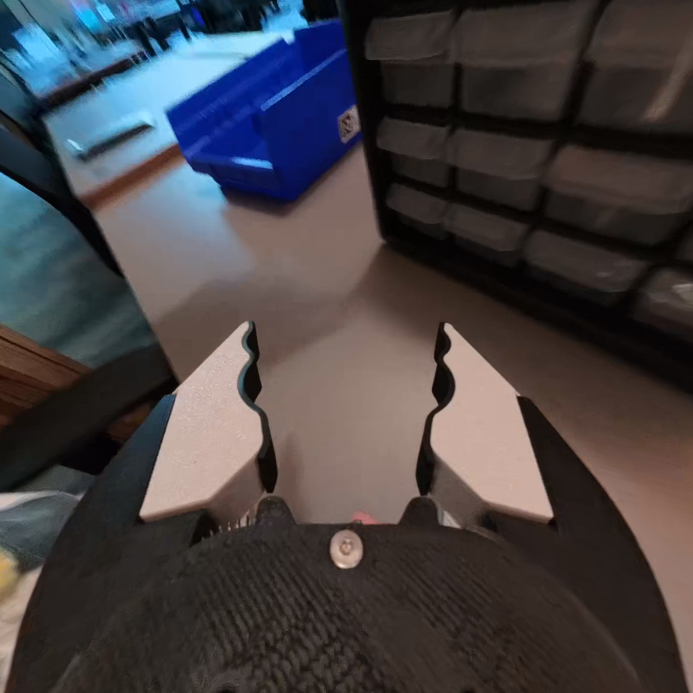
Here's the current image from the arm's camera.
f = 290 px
Under 40 centimetres from the camera, the cabinet at pixel <375, 180>? Yes or no? Yes
Judging by depth only, is the point at <504, 245> nearer to the viewer than the point at <682, 531>? Yes or no? No
The point at <639, 280> further away than the point at <652, 654>? Yes or no? Yes
Is it more than 7 centimetres from the camera to the point at <679, 206>? Yes or no? Yes
Need depth of the point at <181, 359> from the camera. About 27.5 centimetres from the camera.
